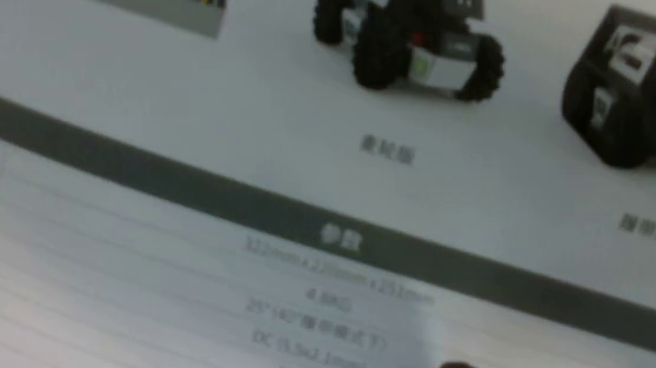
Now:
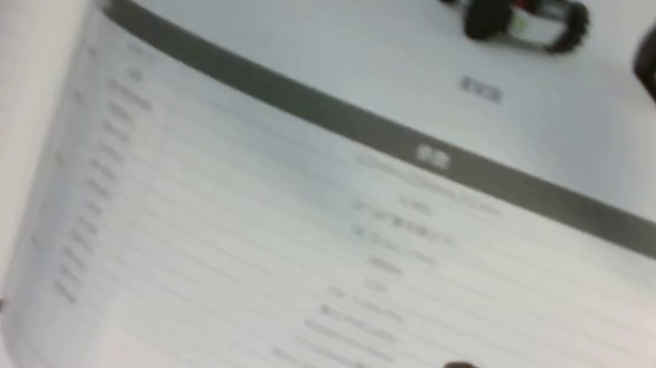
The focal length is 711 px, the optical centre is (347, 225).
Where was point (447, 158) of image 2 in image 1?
[358, 237]
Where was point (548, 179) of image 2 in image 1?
[486, 251]
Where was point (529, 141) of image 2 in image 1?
[458, 208]
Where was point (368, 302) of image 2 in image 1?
out of view
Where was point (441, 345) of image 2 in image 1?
out of view
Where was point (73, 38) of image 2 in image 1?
out of view
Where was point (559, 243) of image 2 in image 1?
[507, 327]
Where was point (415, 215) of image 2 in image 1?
[330, 311]
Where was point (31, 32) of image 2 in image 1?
out of view
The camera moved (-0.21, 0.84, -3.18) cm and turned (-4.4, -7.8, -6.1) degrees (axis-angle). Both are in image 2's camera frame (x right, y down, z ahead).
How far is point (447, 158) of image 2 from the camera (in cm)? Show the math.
Match in image 1: (358, 237)
Lens distortion: small
Without the rotation = (358, 237) rotated by (4.4, 7.8, 6.1) degrees = (457, 189)
Disparity in y = 189 - 158 = 31 px
Pixels from centre = 189 - 225 = -36 px
Depth = (focal length × move down - pixels from centre × move ahead) / disparity = (711 × 0.84 - (-36) × (-3.18)) / 31 = (597.24 - 114.48) / 31 = 482.76 / 31 = 15.6 cm
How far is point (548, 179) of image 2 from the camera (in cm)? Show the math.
Match in image 1: (486, 251)
Lens distortion: small
Without the rotation = (486, 251) rotated by (4.4, 7.8, 6.1) degrees = (589, 217)
Disparity in x = 589 - 548 = 41 px
Pixels from centre = 589 - 347 = 242 px
Depth = (focal length × move right - pixels from centre × move ahead) / disparity = (711 × (-0.21) - 242 × (-3.18)) / 41 = (-149.31 - (-769.56)) / 41 = 620.25 / 41 = 15.1 cm
